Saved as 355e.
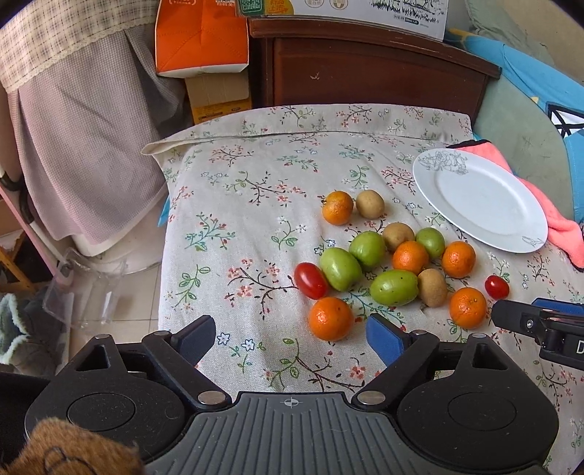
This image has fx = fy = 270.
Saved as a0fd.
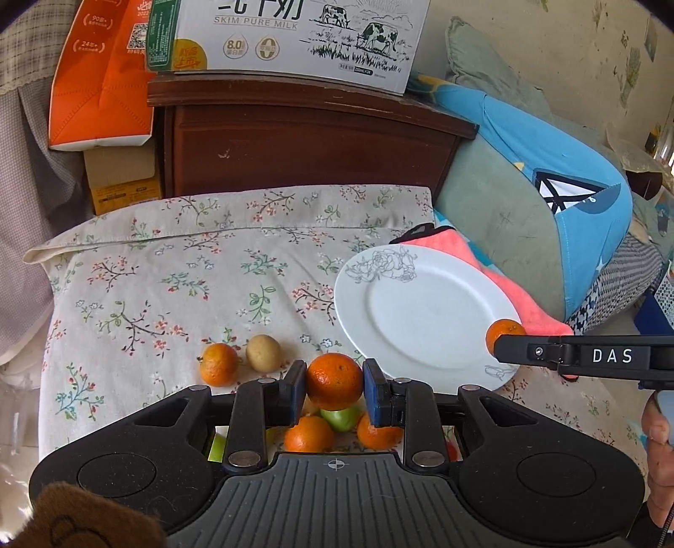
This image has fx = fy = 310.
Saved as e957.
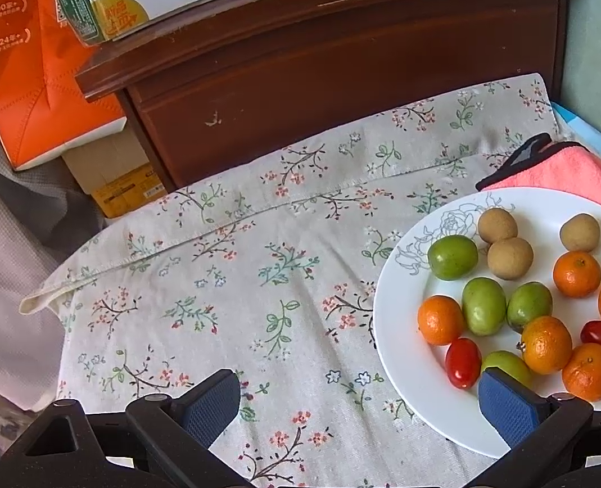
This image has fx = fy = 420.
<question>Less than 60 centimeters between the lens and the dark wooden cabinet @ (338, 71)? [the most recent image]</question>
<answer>yes</answer>
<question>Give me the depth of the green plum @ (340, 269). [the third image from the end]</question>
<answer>19.3 centimeters</answer>
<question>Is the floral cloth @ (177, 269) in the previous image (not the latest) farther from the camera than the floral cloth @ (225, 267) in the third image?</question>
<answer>no</answer>
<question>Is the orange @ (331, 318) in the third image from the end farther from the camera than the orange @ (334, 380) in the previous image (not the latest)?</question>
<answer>yes</answer>
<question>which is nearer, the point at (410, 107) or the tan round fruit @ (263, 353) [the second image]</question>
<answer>the tan round fruit @ (263, 353)</answer>
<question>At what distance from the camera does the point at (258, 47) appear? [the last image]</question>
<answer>32.2 centimeters</answer>
